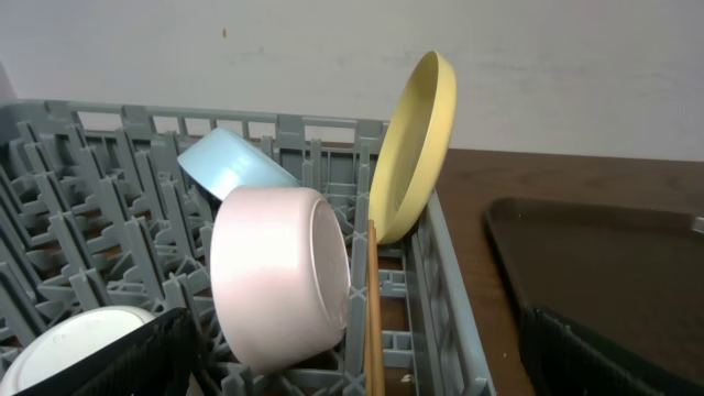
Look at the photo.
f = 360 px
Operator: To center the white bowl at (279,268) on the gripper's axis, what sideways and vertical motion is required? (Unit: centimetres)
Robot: 3.6 cm to the left; 3.7 cm down
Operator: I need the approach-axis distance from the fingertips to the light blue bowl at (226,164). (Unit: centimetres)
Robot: 20.7 cm
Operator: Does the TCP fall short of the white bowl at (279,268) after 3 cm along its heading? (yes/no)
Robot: yes
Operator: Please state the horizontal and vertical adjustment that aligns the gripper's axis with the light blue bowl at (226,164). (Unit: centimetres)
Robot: 10.6 cm to the left; 3.2 cm down
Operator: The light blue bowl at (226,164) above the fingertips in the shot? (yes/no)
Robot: yes
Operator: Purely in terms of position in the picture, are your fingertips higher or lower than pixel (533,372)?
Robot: higher
